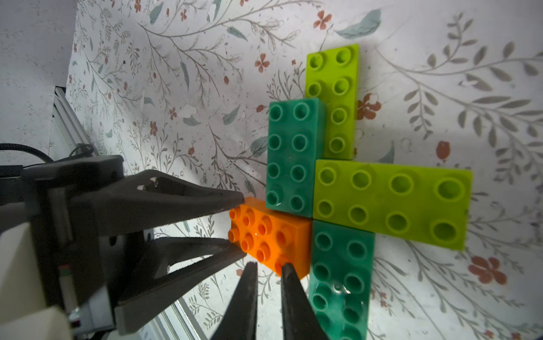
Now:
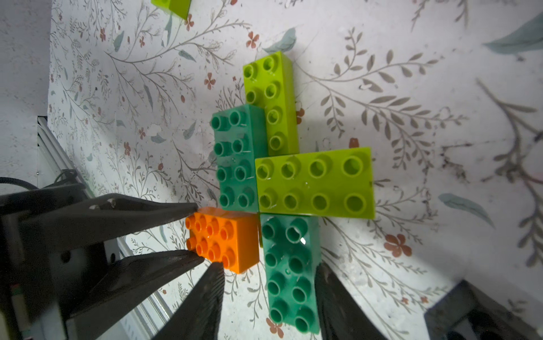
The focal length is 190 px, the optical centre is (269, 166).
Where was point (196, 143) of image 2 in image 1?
[237, 129]
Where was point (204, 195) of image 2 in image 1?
[241, 187]
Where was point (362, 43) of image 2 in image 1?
[472, 32]
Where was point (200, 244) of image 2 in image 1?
[245, 239]
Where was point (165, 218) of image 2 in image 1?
[214, 207]
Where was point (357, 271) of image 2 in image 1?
[428, 292]
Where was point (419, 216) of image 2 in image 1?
[524, 240]
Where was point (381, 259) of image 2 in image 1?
[462, 283]
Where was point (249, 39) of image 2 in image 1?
[319, 19]
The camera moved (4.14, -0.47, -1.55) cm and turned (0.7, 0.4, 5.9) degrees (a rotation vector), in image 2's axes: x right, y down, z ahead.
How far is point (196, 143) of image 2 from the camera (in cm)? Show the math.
Match in image 1: (237, 129)
Lens distortion: small
Corrected for the turn = (237, 129) rotated by (-0.7, -0.4, -5.9) degrees = (232, 135)
Disparity in x = 232 - 196 = 36 px
Pixels from centre = 232 - 269 = -37 px
Depth = (focal length * move right - pixels from centre * move ahead) / disparity = (190 * 4.14 - (-37) * (-1.55)) / 36 = (786.6 - 57.35) / 36 = 729.25 / 36 = 20.3 cm
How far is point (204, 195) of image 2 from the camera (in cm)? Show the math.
Match in image 1: (241, 187)
Lens distortion: small
Corrected for the turn = (241, 187) rotated by (-0.7, -0.4, -5.9) degrees = (242, 192)
Disparity in x = 242 - 204 = 38 px
Pixels from centre = 242 - 269 = -27 px
Depth = (focal length * move right - pixels from centre * move ahead) / disparity = (190 * 4.14 - (-27) * (-1.55)) / 38 = (786.6 - 41.85) / 38 = 744.75 / 38 = 19.6 cm
